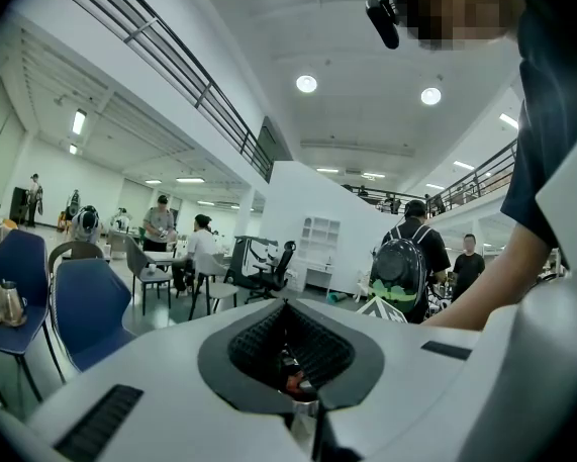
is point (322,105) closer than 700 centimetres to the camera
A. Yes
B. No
A. Yes
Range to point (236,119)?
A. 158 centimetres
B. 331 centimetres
B. 331 centimetres
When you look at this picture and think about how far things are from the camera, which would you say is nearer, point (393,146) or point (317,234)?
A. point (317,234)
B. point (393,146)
A. point (317,234)
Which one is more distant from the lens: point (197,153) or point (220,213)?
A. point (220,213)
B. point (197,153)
A. point (220,213)
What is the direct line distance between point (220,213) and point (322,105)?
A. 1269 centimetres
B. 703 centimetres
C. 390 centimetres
B. 703 centimetres
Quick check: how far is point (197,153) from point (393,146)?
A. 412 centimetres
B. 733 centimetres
B. 733 centimetres
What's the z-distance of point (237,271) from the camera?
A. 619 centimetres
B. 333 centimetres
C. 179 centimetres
B. 333 centimetres
